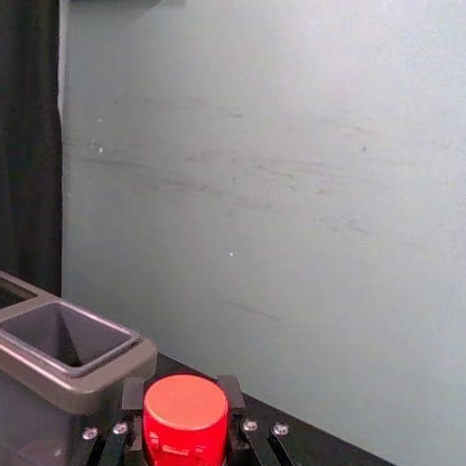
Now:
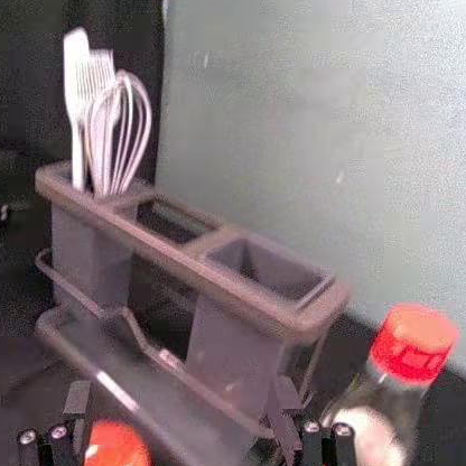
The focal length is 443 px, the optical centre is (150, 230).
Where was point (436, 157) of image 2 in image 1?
[311, 229]
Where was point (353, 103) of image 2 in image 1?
[234, 183]
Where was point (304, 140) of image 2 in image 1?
[195, 220]
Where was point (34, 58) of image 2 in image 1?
out of view
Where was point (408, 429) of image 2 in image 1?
out of view
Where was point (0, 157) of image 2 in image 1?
out of view
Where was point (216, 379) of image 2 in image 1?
out of view
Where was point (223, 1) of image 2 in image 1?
[112, 96]
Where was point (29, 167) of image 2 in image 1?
out of view
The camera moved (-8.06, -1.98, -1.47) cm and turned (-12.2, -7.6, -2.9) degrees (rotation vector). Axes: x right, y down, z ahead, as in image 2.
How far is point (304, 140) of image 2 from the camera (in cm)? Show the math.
Same point in image 1: (195, 220)
Lens distortion: small
With the camera's turn undone = (195, 220) rotated by (12.2, 7.6, 2.9) degrees = (261, 126)
Disparity in x = 261 - 304 = -43 px
Pixels from centre = 261 - 150 = 111 px
Depth = (focal length * move right - pixels from centre * move ahead) / disparity = (443 * (-8.06) - 111 * (-1.47)) / (-43) = (-3570.58 - (-163.17)) / (-43) = -3407.41 / (-43) = 79.2 cm
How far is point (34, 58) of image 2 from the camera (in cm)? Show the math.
Same point in image 1: out of view, so can't triangulate
Estimated depth: about 84.6 cm
